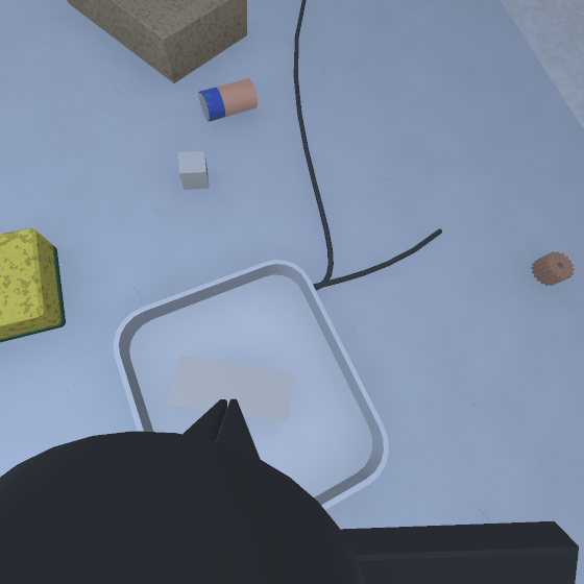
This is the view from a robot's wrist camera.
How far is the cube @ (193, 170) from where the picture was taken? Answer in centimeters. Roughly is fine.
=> 28 centimeters.
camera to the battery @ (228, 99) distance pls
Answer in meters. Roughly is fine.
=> 0.31 meters.
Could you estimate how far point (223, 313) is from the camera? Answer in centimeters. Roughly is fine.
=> 26 centimeters.
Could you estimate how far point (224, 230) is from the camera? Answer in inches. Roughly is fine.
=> 11 inches.
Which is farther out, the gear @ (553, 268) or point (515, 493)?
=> The gear @ (553, 268).
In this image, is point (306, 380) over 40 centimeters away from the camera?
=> No.
